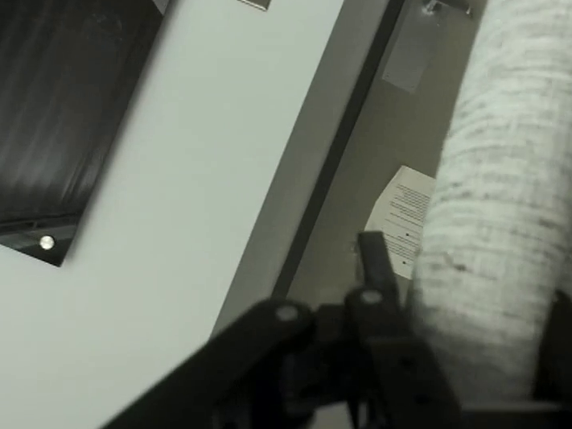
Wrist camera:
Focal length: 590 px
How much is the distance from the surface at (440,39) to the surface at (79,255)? 113 cm
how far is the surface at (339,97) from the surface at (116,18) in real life 55 cm
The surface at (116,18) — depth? 124 cm
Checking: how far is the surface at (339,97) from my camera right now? 147 cm
